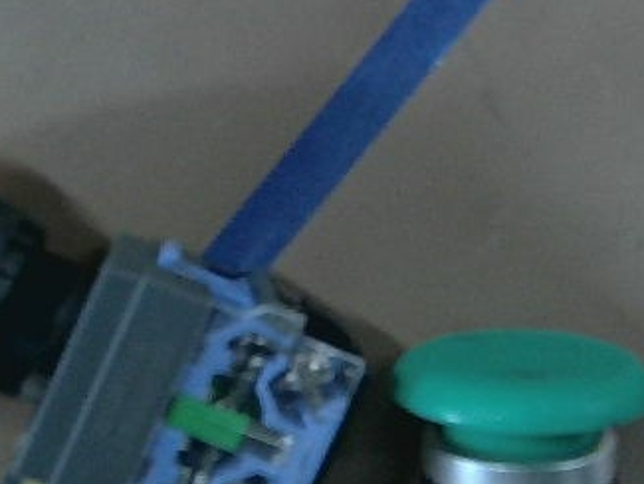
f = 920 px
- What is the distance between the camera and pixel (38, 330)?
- about 12.3 centimetres
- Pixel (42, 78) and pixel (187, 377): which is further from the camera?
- pixel (42, 78)
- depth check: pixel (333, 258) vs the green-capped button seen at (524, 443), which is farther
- pixel (333, 258)
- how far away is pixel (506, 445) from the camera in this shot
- about 12.5 centimetres
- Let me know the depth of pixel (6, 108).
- about 14.4 centimetres
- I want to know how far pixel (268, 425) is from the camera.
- about 12.8 centimetres
